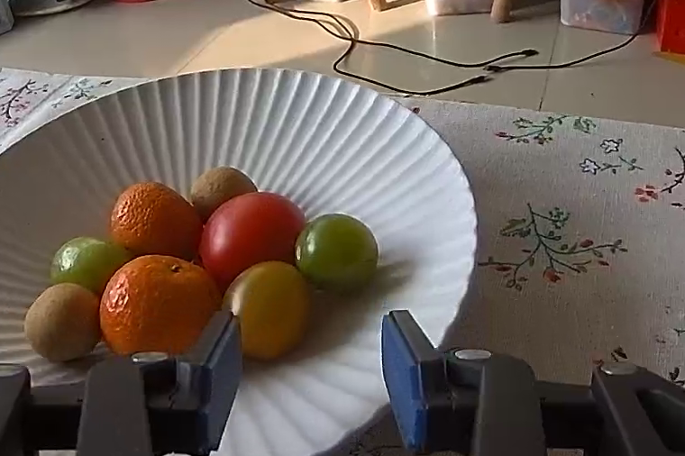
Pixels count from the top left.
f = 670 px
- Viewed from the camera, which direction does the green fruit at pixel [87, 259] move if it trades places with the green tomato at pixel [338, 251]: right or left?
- right
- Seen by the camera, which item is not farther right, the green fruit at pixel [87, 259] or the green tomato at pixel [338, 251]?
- the green fruit
